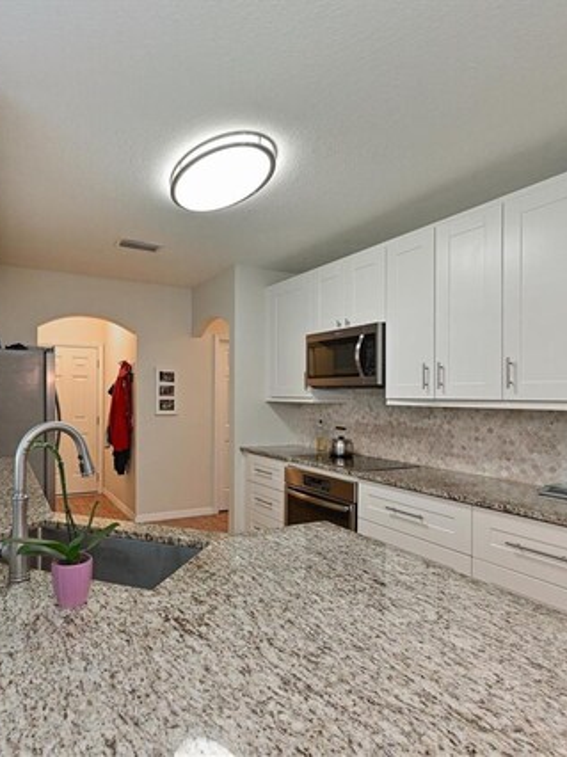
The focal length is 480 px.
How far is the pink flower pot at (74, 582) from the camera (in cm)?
95.5
